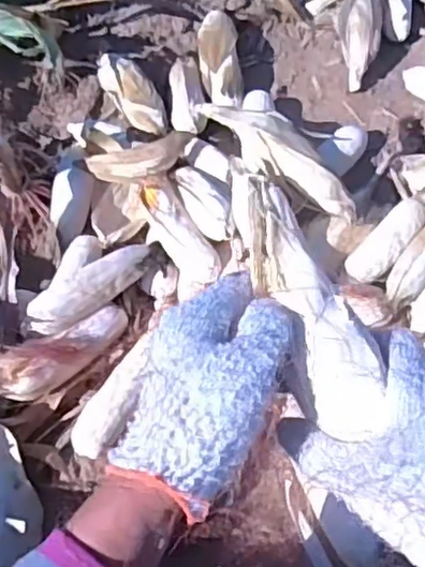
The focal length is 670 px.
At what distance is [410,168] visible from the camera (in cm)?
101.0

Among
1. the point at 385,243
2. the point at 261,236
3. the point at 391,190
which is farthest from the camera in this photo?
the point at 391,190

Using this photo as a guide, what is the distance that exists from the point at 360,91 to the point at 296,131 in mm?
245

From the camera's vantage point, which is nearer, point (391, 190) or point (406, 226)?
point (406, 226)

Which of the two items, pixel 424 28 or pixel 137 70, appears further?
pixel 424 28

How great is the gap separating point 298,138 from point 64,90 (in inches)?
17.71

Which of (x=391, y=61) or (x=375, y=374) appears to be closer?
(x=375, y=374)

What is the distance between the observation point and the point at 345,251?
3.018 ft

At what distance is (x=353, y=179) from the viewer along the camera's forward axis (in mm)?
1009

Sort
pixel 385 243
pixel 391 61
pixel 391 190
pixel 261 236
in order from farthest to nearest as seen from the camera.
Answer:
pixel 391 61, pixel 391 190, pixel 385 243, pixel 261 236

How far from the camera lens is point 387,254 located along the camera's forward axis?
0.909 metres

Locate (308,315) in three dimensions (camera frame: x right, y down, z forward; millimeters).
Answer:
(49, 16, 343)

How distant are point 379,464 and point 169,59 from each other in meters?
1.004

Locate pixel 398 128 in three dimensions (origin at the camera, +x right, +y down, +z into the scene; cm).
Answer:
(30.6, -25.6, 109.6)

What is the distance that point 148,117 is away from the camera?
1051mm

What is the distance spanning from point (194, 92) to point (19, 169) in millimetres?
310

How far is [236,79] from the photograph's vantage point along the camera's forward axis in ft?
3.561

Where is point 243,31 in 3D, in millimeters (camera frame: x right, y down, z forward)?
(56, -462, 1218)

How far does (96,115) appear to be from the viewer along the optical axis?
1136 millimetres

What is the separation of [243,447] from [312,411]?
0.057 metres

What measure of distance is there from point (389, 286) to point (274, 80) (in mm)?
471

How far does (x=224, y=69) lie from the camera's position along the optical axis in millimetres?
1089

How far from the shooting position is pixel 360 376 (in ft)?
1.142
